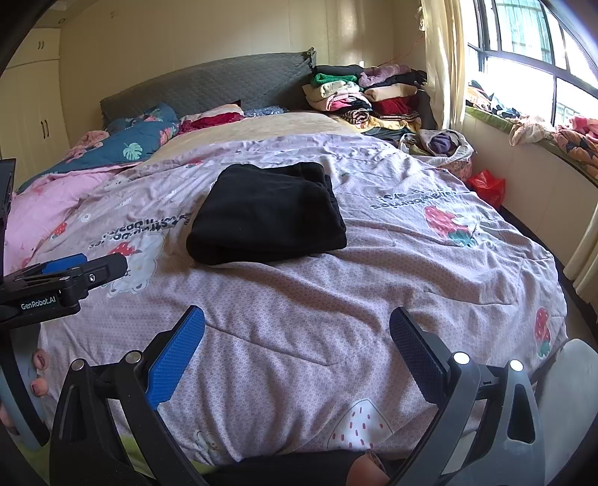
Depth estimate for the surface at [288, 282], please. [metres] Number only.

0.243

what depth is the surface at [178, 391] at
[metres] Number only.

0.157

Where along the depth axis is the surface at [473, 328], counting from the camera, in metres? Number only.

0.182

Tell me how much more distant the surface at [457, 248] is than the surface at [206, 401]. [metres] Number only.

0.126

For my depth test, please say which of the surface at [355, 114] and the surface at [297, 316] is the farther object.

surface at [355, 114]

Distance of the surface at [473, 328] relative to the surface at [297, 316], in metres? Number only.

0.196

